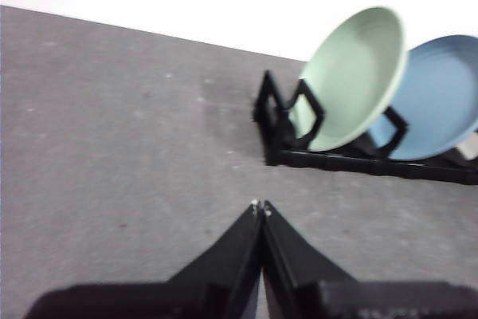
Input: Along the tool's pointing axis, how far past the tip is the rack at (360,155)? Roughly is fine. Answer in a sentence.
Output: Along the tool axis, the rack at (360,155) sits beyond the tool tip by 33 cm.
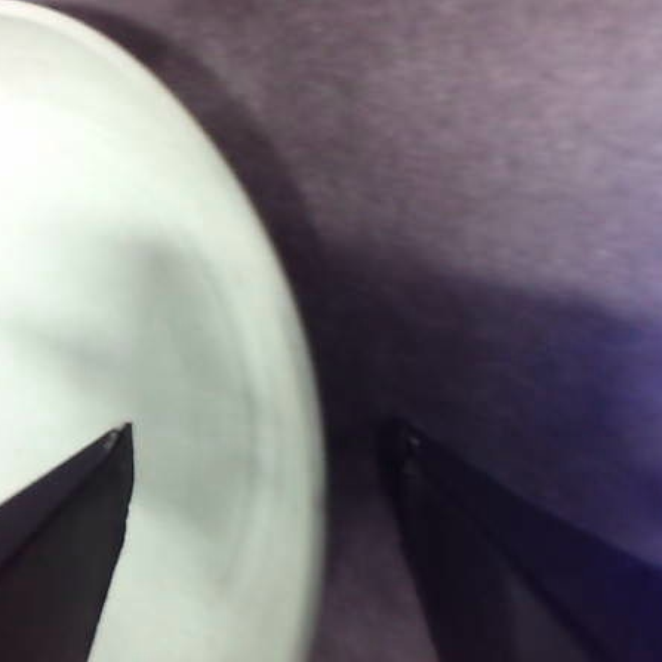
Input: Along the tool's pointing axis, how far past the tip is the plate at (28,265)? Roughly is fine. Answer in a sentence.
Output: Along the tool axis, the plate at (28,265) sits beyond the tool tip by 6 cm.
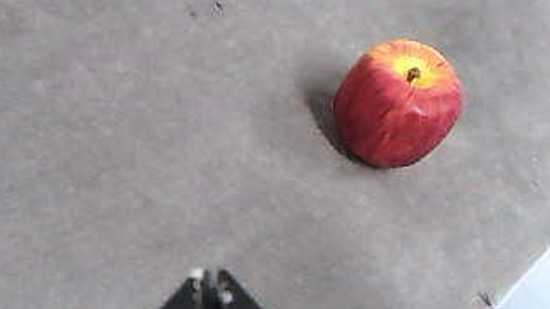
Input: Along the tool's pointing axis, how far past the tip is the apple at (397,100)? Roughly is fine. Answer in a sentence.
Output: Along the tool axis, the apple at (397,100) sits beyond the tool tip by 30 cm.
